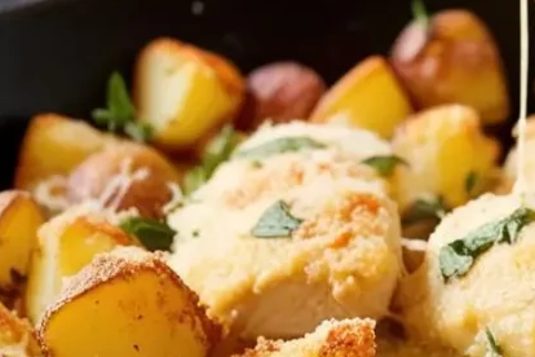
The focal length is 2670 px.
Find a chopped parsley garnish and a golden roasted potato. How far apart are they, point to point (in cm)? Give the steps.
Chopped parsley garnish: pixel (482, 242), depth ≈ 63.3 cm
Golden roasted potato: pixel (123, 320), depth ≈ 59.3 cm
Difference across the image ≈ 8.0 cm
Depth difference = 63.3 - 59.3 = 4.0 cm
Total distance = √(difference across the image² + depth difference²) = √(8.0² + 4.0²) = 8.9 cm
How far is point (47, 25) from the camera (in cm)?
73.8
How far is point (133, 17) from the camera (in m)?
0.760
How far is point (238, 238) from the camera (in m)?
0.640
